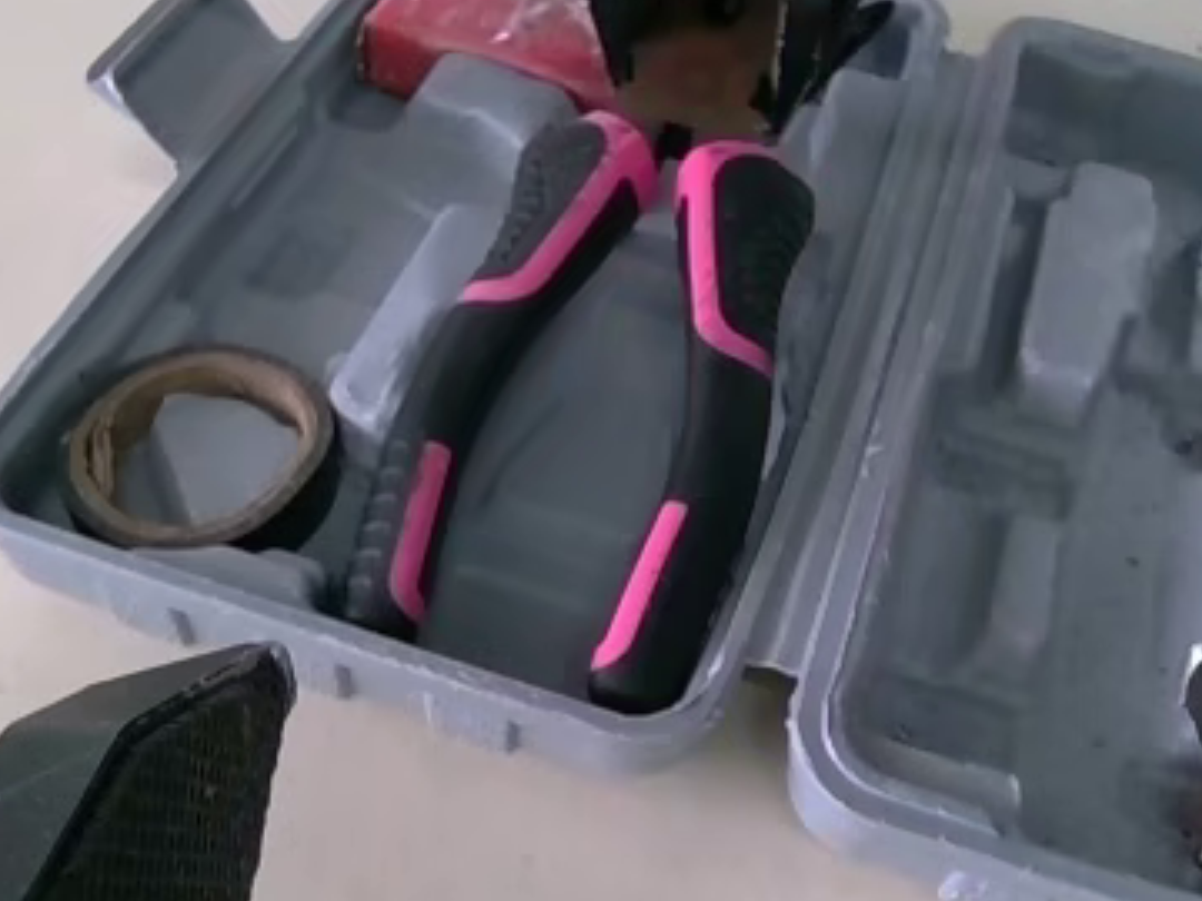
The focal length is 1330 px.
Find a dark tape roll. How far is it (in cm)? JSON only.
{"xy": [278, 518], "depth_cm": 20.3}
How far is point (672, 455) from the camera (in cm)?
22.4
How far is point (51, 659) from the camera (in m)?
0.198
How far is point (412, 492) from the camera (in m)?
0.199
